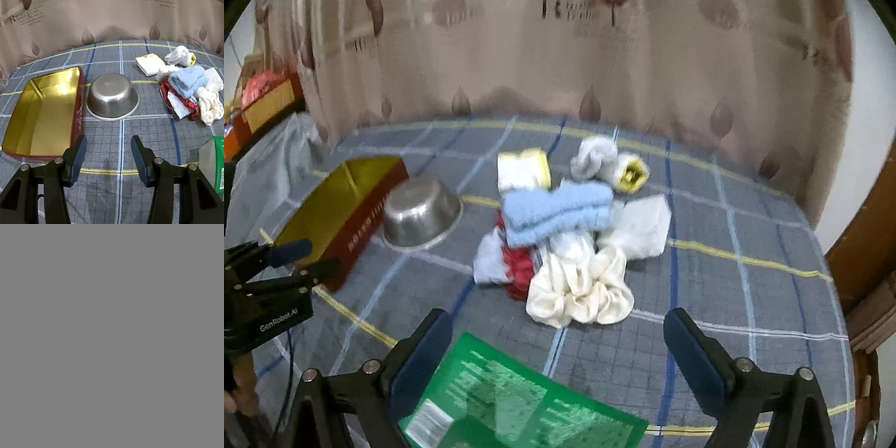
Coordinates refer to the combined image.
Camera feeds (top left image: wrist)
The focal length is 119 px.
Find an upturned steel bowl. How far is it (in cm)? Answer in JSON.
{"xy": [113, 97], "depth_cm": 23.1}
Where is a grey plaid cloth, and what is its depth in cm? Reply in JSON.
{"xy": [110, 146], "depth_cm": 20.6}
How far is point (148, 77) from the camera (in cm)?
31.4
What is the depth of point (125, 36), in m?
0.441
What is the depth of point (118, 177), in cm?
16.8
